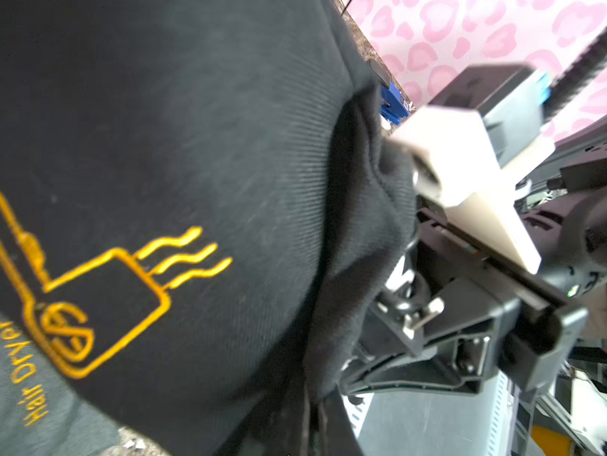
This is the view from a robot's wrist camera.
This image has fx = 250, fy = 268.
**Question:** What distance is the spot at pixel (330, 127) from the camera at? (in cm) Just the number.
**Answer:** 6.3

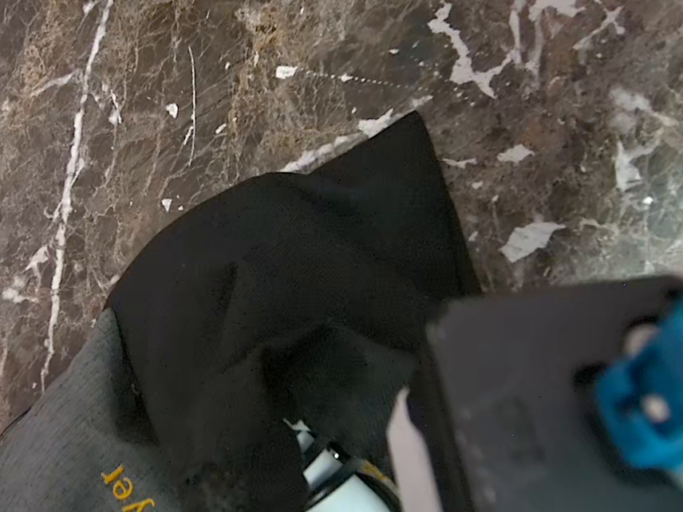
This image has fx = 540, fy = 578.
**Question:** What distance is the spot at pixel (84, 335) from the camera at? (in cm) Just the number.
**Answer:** 29.8

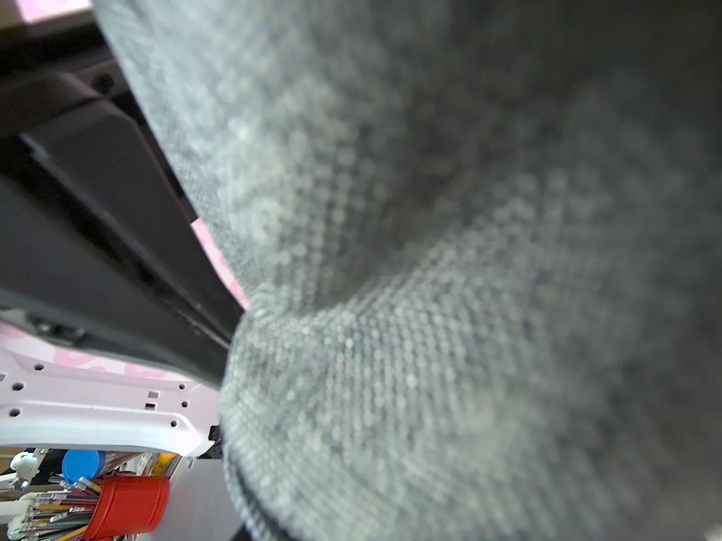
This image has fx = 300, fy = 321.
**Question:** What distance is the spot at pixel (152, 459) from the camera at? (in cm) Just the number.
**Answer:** 68.8

